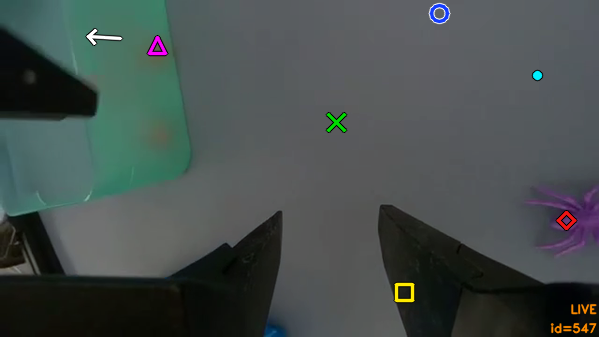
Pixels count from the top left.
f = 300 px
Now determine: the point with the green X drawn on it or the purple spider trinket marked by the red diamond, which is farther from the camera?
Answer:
point with the green X drawn on it
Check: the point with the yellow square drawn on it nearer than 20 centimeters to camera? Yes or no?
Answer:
Yes
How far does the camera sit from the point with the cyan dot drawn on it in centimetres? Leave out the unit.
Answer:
11.0
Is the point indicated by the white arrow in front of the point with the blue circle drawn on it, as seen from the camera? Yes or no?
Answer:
No
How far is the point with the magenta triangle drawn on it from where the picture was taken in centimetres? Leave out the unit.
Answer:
19.3
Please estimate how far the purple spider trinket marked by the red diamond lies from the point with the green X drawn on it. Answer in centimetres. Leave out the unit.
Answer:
9.9
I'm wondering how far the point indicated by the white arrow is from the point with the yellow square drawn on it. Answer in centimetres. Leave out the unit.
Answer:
19.0
